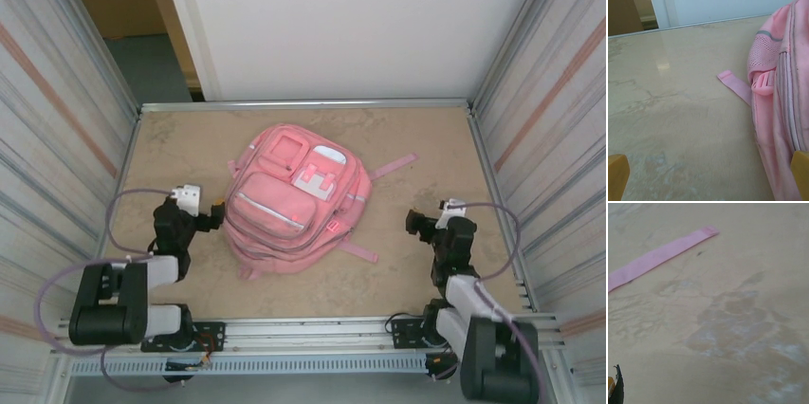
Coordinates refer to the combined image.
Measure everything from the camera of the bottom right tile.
Operator check: the long pink strap located at <644, 263> left or right of TCP?
Answer: left
how far do the fingers have to go forward to get to the long pink strap located at <644, 263>
Answer: about 20 cm
